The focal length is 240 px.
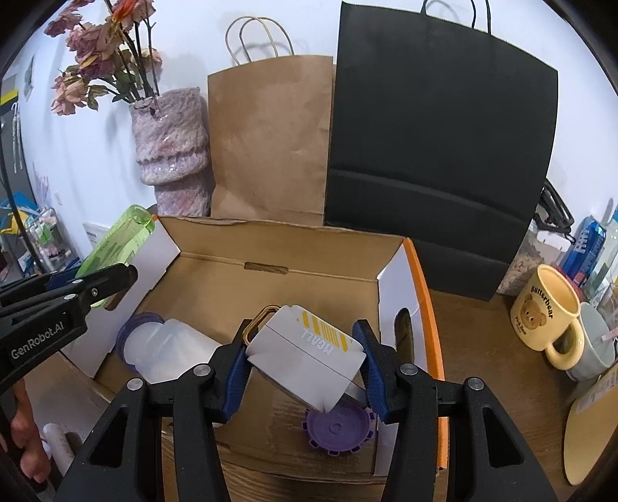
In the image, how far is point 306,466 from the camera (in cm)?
12.9

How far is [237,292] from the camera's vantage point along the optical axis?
10.42 inches

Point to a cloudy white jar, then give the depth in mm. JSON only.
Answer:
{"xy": [166, 353], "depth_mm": 154}

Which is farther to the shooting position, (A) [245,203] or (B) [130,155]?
(B) [130,155]

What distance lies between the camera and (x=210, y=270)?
291 mm

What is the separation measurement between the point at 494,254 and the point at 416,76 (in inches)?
8.46

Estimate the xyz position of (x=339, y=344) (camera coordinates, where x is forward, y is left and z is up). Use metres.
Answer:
(0.088, -0.013, -0.032)

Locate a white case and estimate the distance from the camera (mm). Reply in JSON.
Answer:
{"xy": [309, 353], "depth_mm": 85}

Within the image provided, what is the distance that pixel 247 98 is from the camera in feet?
0.84

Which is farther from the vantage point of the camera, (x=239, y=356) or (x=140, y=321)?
(x=140, y=321)

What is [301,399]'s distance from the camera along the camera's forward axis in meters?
0.07

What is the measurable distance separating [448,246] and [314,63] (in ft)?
0.88

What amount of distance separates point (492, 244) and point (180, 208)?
1.492ft

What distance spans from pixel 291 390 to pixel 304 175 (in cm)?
26.1

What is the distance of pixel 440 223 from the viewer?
228 mm

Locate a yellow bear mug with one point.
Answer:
(548, 313)

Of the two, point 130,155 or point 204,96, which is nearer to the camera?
point 204,96

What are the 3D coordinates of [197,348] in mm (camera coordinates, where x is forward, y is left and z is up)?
(160, 82, -66)

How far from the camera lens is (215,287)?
270 millimetres

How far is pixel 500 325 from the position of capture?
22.0 centimetres

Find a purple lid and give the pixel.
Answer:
(336, 427)
